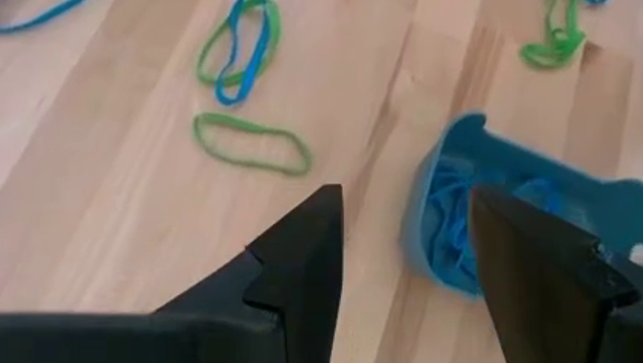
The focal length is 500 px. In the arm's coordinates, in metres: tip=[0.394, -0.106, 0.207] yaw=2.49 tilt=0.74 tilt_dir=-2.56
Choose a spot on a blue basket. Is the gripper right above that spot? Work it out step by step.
Blue basket: pixel (616, 207)
Going straight down, the gripper lands at: (275, 268)
Offset right in the picture ≈ 0.217 m
Offset up in the picture ≈ 0.039 m
Picture right, in the arm's axes = (cos(yaw), sin(yaw)) = (cos(2.49), sin(2.49)) = (-0.795, 0.606)
Picture up, in the arm's axes = (-sin(yaw), cos(yaw)) = (-0.606, -0.795)
Move = offset right * picture right + offset up * picture up = 0.217 * (-0.795, 0.606) + 0.039 * (-0.606, -0.795) = (-0.196, 0.100) m
Goal = tip + move = (0.394, -0.106) + (-0.196, 0.100) = (0.198, -0.006) m
Length of the move = sqrt((-0.196)^2 + 0.100^2) = 0.220 m
Lined up (within 0.02 m)? 0.220 >= 0.02, so no
